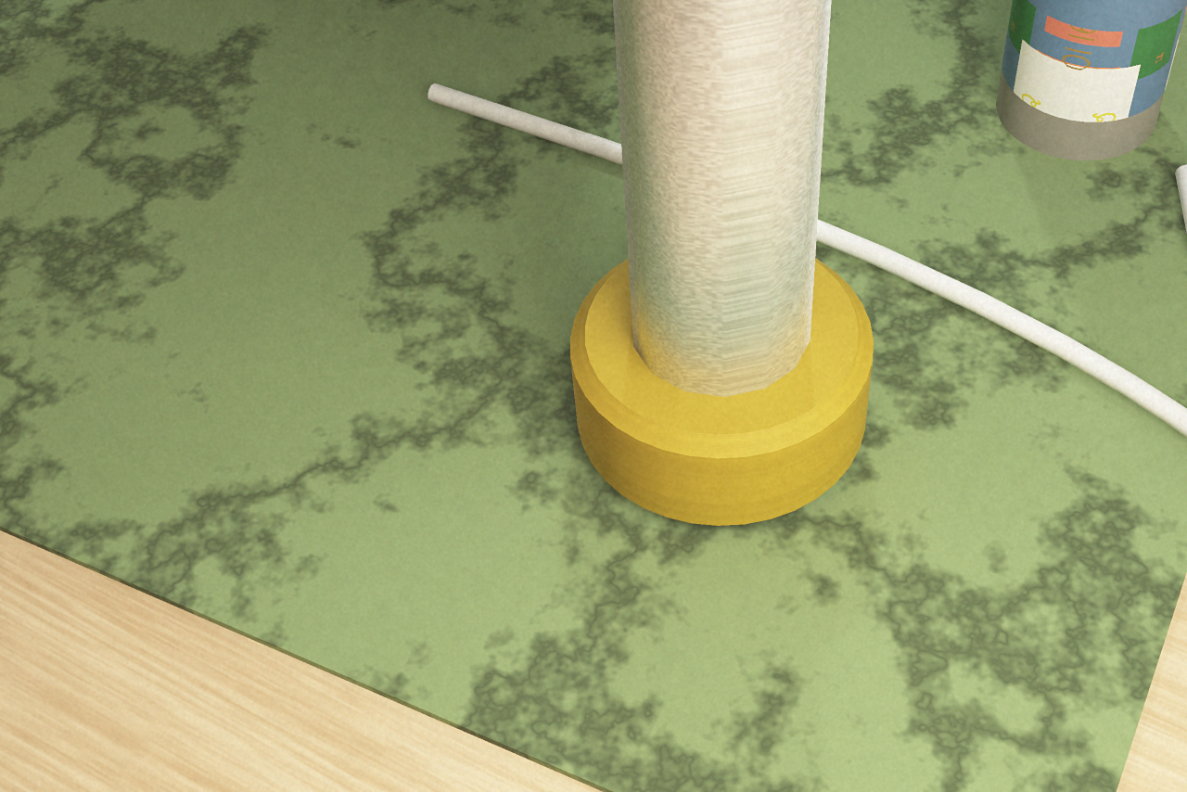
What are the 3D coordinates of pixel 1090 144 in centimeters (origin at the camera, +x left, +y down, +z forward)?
(-14.8, -7.5, 48.4)

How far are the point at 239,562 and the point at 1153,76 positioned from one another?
0.955 feet

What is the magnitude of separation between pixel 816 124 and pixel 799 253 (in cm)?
3.3

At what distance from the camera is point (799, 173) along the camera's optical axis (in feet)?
1.136

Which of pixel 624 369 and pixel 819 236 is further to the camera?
pixel 819 236

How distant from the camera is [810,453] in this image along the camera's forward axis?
39.2 cm

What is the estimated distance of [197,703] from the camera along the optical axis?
38.7 centimetres

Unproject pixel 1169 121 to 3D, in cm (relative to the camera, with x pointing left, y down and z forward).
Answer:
(-17.7, -8.4, 49.8)

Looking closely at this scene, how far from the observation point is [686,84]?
0.321 m

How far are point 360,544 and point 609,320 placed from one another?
0.085 m

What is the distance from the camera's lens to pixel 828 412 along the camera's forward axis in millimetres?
389

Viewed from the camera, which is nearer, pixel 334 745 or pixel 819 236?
pixel 334 745

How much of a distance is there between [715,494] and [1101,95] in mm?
178

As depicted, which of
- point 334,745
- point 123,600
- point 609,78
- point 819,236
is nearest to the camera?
point 334,745

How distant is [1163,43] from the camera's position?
0.461m

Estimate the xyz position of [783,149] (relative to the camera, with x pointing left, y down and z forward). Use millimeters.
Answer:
(-39, -51, 337)

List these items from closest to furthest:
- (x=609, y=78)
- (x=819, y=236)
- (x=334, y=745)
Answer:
(x=334, y=745)
(x=819, y=236)
(x=609, y=78)

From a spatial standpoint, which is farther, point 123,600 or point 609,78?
point 609,78

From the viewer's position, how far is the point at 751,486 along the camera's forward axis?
393 millimetres

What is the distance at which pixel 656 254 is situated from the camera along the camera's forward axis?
36.4 cm

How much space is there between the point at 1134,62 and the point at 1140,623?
170 mm

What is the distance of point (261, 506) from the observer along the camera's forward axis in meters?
0.422

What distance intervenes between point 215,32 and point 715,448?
27.1 centimetres
